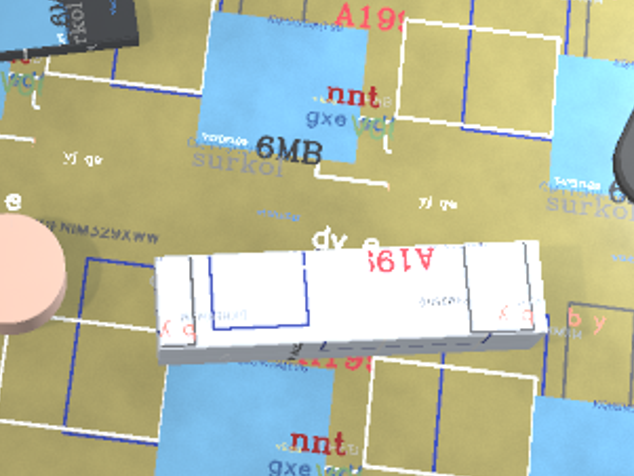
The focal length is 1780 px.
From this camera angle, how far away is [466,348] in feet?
2.836

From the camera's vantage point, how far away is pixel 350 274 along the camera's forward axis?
2.749 feet

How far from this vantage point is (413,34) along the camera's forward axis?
915 millimetres

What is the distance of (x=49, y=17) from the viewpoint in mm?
885

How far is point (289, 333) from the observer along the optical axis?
2.713 feet

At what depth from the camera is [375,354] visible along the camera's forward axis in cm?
86.4
